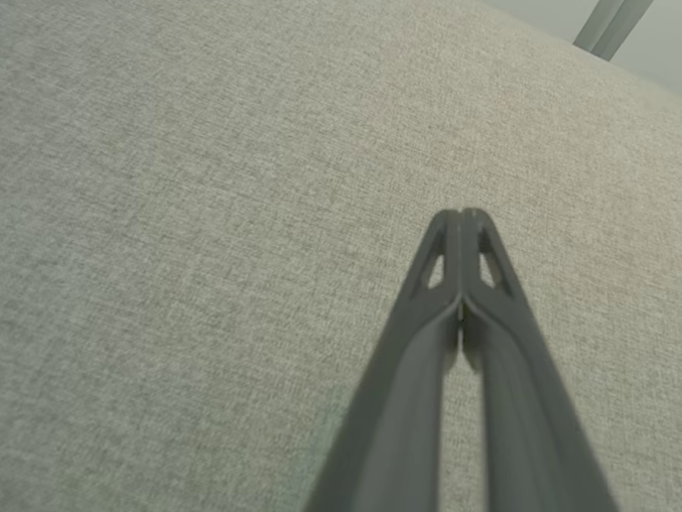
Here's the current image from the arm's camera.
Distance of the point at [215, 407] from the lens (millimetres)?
137 mm
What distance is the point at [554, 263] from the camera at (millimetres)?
184 mm
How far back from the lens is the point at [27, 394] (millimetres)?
131 mm
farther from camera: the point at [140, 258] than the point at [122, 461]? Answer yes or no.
Yes
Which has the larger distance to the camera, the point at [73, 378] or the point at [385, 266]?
The point at [385, 266]
